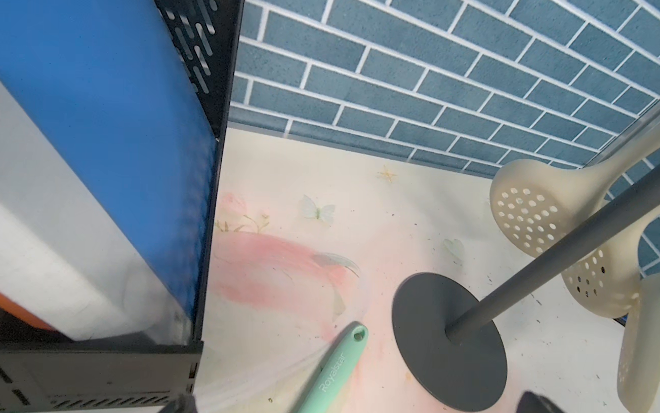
Looking at this photo, what's the depth of point [112, 281]? [meters] Roughly is fine. Digits only. Answer: 0.17
Need depth of point [266, 185] from the camera. [meters] Roughly is fine. Digits only. Answer: 0.39
Based on this photo, what's the distance between point [112, 281] and point [245, 118]? [meters] Roughly is fine. Digits only. Answer: 0.33
Find out if point [352, 50] is farther than 0.2 m from the camera
(yes/no) Answer: Yes
how far point [405, 202] from point [352, 50]
[meters] Roughly is fine. Digits only. Answer: 0.19
Is point [58, 211] out past 0.07 m from the camera? (yes/no) Answer: Yes
Say the depth of point [587, 135]. [meters] Roughly is fine. Digits only. Answer: 0.59
